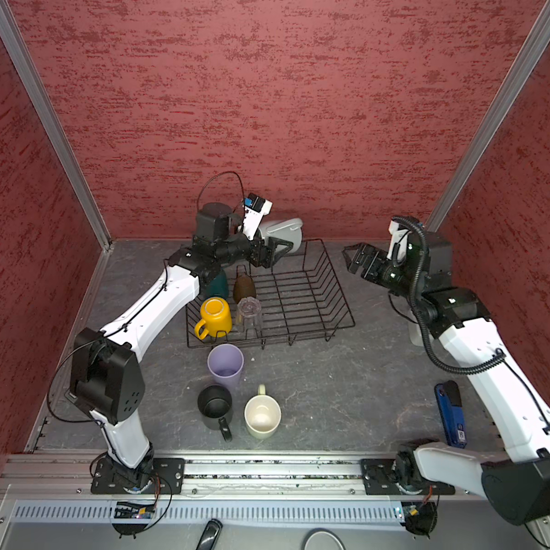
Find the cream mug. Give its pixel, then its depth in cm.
(263, 414), 82.7 cm
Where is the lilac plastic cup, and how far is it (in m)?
(226, 360), 0.832 m
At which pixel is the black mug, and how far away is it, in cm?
(215, 403), 84.2 cm
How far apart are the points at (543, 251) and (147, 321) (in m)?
0.886
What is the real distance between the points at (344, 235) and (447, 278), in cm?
72.8
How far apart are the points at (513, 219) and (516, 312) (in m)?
0.240
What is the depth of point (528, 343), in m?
0.807
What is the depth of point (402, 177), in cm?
106.4
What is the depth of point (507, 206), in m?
0.881
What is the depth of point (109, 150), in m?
0.988
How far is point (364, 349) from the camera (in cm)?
96.8
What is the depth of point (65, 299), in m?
1.013
